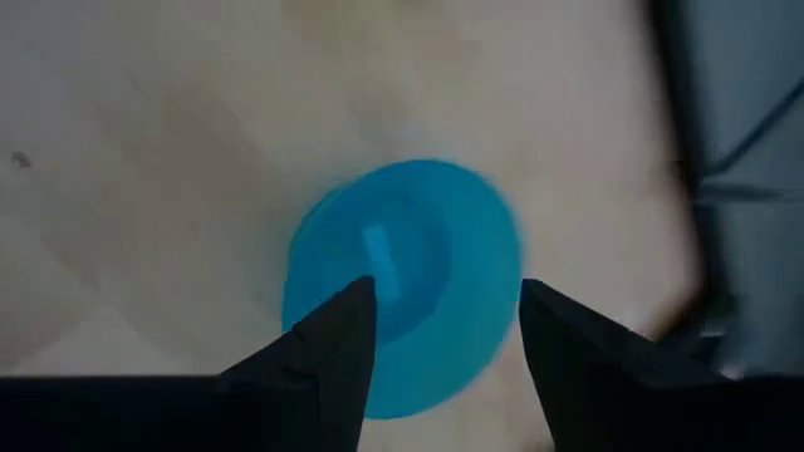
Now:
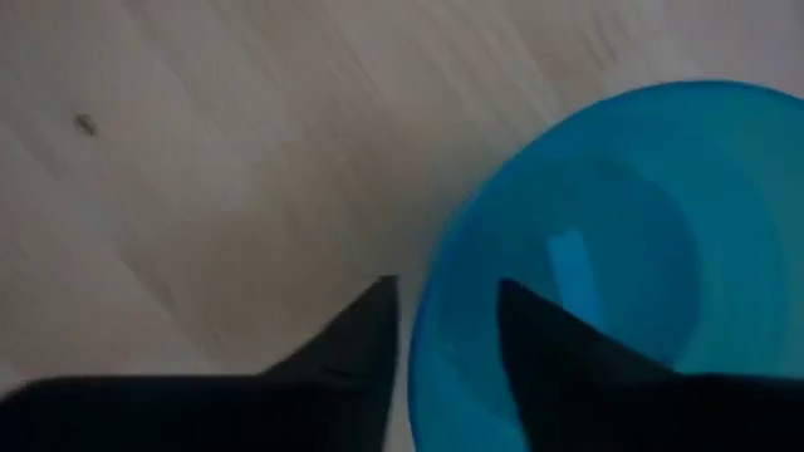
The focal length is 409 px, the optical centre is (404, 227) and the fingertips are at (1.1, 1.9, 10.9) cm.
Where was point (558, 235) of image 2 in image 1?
[371, 228]
